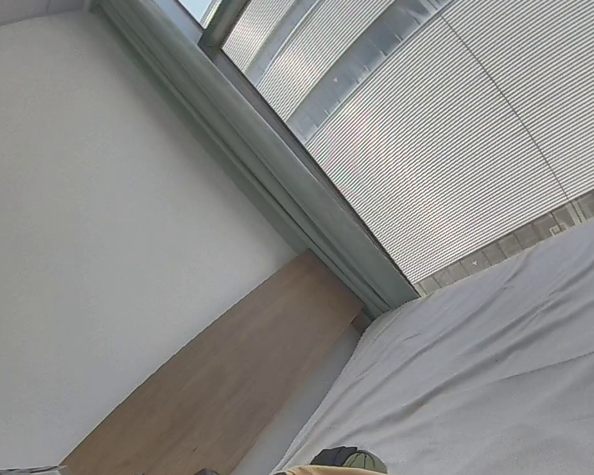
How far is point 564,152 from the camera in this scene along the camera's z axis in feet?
3.147

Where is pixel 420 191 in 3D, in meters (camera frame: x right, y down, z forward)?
(0.501, -0.206, 1.349)

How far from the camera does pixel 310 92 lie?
4.971 feet

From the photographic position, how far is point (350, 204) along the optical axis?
1575mm

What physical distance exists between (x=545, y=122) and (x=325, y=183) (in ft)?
3.100

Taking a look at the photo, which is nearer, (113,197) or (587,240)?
(587,240)

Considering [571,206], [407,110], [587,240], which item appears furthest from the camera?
[407,110]

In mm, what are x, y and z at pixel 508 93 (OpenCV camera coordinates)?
(706, -556, 1025)

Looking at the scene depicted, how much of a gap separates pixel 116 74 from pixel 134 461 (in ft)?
5.880

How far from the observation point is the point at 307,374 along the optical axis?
1225 millimetres

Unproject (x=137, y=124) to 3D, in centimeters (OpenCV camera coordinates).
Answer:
(-76.3, -55.0, 158.6)

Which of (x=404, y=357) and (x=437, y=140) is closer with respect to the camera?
(x=404, y=357)

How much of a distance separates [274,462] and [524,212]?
4.322 ft

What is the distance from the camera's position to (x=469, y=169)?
1.195 meters

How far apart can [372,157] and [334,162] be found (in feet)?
0.624

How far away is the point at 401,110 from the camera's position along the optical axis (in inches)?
50.87

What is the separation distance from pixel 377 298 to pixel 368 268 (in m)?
0.160

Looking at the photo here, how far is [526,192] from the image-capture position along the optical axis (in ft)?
3.550

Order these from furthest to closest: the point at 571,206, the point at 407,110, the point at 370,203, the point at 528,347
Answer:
the point at 370,203, the point at 407,110, the point at 571,206, the point at 528,347

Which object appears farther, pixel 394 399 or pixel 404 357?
pixel 404 357

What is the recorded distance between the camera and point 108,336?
3.369ft

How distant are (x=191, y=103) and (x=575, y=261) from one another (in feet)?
5.566

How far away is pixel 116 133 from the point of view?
1.503m
